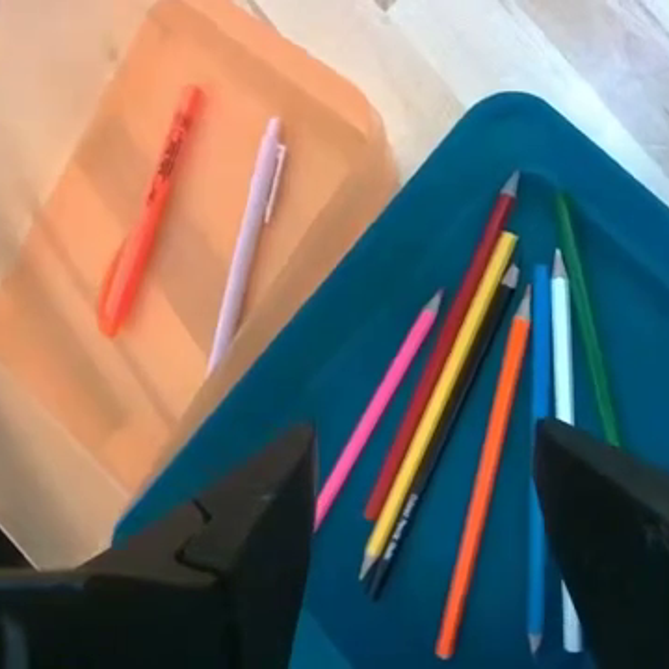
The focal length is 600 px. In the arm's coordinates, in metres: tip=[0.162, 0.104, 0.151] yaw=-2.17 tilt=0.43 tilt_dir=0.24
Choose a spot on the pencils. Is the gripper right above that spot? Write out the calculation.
Pencils: pixel (498, 417)
Where the gripper would land: (510, 355)
Error right in the picture ≈ -0.004 m
Error up in the picture ≈ -0.027 m
Picture right, in the arm's axes = (cos(yaw), sin(yaw)) = (cos(-2.17), sin(-2.17)) = (-0.564, -0.826)
Picture up, in the arm's axes = (-sin(yaw), cos(yaw)) = (0.826, -0.564)
Move = error right × picture right + error up × picture up = -0.004 × (-0.564, -0.826) + (-0.027) × (0.826, -0.564) = (-0.020, 0.019) m
New position = tip + move = (0.162, 0.104) + (-0.020, 0.019) = (0.142, 0.123) m
Distance to move = √((-0.020)² + 0.019²) = 0.028 m
Lined up (within 0.02 m)? 0.028 ≥ 0.02, so no
